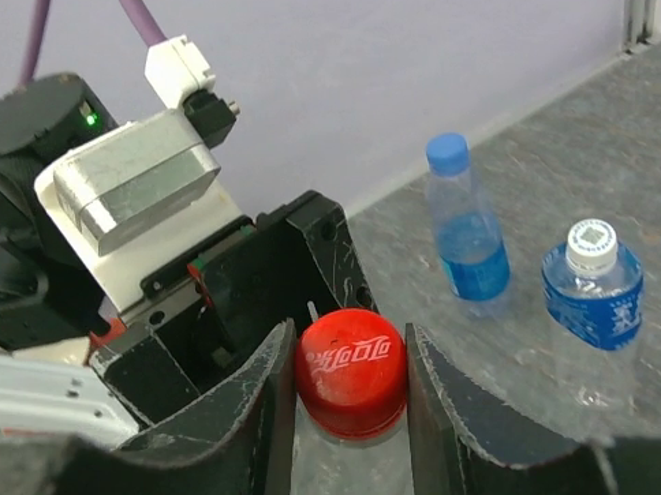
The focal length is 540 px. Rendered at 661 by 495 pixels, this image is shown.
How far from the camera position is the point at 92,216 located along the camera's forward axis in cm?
14.9

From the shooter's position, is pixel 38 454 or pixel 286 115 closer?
pixel 38 454

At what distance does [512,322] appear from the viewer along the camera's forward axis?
545mm

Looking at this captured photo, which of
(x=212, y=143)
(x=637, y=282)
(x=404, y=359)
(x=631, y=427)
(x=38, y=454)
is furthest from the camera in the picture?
(x=631, y=427)

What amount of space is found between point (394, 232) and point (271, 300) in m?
0.48

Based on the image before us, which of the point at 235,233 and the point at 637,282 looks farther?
the point at 637,282

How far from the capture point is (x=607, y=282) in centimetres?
34.0

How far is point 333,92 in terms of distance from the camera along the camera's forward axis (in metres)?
0.69

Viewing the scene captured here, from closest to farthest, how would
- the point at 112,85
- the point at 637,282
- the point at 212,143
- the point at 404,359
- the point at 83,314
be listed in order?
the point at 404,359, the point at 212,143, the point at 83,314, the point at 637,282, the point at 112,85

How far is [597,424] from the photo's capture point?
1.479 ft

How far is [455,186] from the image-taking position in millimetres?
431

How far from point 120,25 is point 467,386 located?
0.58 meters

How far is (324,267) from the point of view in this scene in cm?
21.3

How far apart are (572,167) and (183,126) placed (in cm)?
60.0

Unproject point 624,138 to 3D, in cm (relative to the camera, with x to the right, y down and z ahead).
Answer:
(36.9, -13.7, 65.1)

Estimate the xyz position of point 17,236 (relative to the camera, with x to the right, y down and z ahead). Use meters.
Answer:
(-0.148, -0.005, 0.258)

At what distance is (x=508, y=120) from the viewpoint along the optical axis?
2.448 ft

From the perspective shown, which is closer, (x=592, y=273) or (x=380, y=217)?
(x=592, y=273)

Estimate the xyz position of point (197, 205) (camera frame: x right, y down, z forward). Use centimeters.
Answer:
(-5.0, -1.6, 20.4)

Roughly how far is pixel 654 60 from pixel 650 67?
1.5 centimetres

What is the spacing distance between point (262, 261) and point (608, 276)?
9.61 inches

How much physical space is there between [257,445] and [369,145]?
712 millimetres

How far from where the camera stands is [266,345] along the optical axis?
127 millimetres
